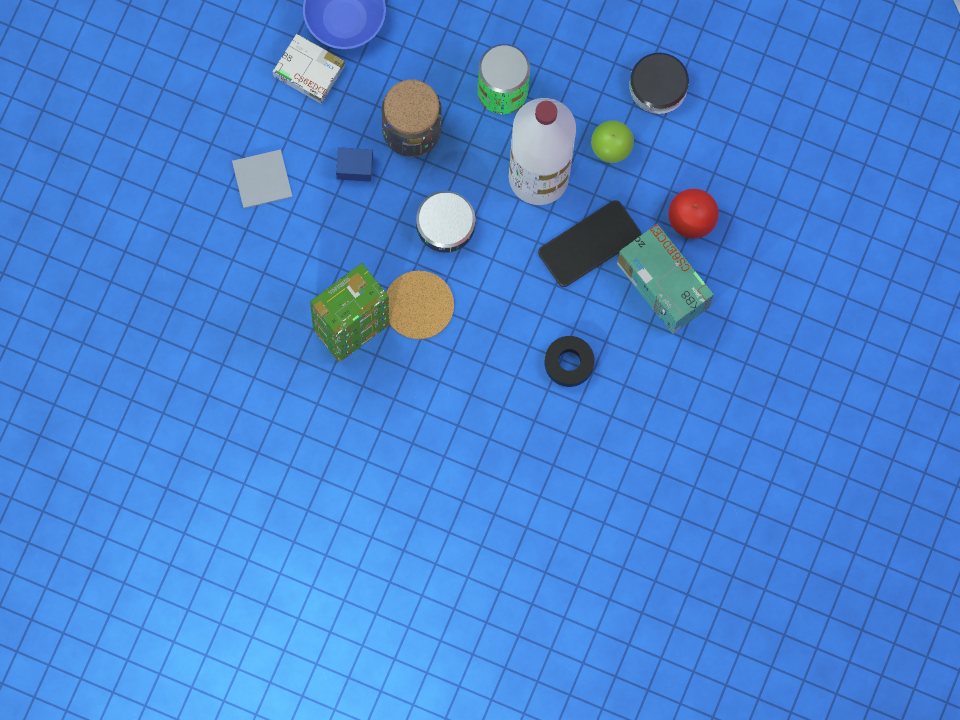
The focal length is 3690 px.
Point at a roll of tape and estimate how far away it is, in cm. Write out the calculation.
Pixel: (564, 374)
Edges: (569, 336), (569, 386)
Size in the image = 386 - 336 = 50 px
Actual size ≈ 7.3 cm
Distance from the camera = focal length × actual size / size in the image = 3690 × 7.3 / 50 = 538.7 cm
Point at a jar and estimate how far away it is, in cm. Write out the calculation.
Pixel: (411, 118)
Edges: (382, 118), (440, 118)
Size in the image = 440 - 382 = 58 px
Actual size ≈ 8.2 cm
Distance from the camera = focal length × actual size / size in the image = 3690 × 8.2 / 58 = 521.7 cm
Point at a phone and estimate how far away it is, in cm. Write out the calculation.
Pixel: (589, 243)
Edges: (549, 269), (630, 217)
Size in the image = √((630 - 549)² + (269 - 217)²) = 96 px
Actual size ≈ 14.2 cm
Distance from the camera = focal length × actual size / size in the image = 3690 × 14.2 / 96 = 545.8 cm
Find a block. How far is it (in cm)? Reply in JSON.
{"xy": [354, 164], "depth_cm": 531.2}
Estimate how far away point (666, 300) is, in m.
5.23
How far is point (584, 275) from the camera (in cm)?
531.4
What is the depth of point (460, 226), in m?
5.29
